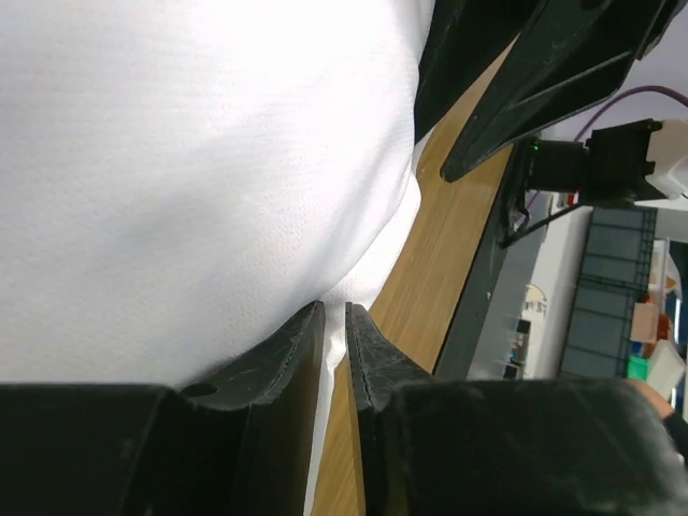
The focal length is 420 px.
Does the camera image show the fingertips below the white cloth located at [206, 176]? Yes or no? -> Yes.
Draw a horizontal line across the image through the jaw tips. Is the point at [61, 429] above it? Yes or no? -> No.
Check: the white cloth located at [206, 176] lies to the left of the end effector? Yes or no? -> Yes.
